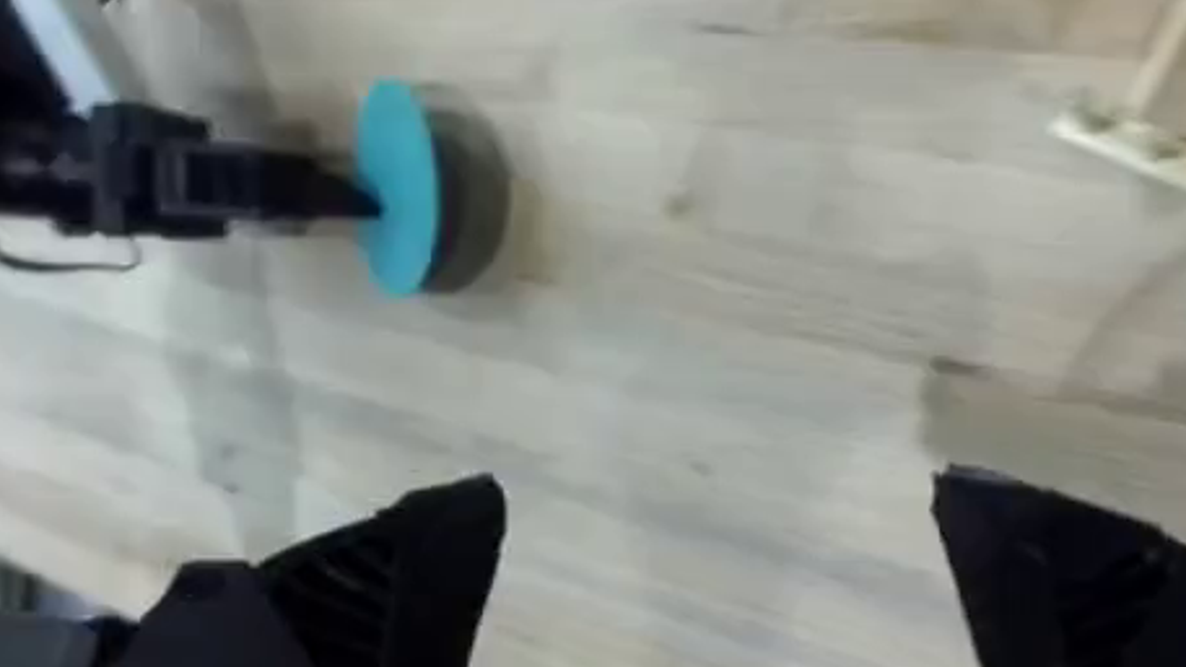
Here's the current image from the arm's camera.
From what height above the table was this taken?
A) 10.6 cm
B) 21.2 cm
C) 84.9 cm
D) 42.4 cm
D

